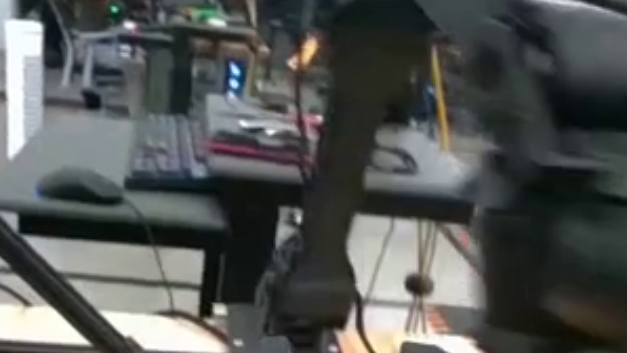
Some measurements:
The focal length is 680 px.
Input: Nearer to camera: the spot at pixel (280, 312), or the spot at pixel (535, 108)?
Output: spot at pixel (535, 108)
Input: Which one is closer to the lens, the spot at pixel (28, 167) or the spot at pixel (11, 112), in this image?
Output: spot at pixel (28, 167)
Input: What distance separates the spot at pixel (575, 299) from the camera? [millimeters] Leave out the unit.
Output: 218
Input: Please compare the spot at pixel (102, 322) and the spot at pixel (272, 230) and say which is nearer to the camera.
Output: spot at pixel (102, 322)
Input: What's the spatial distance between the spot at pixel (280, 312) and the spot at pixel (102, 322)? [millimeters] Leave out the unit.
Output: 166
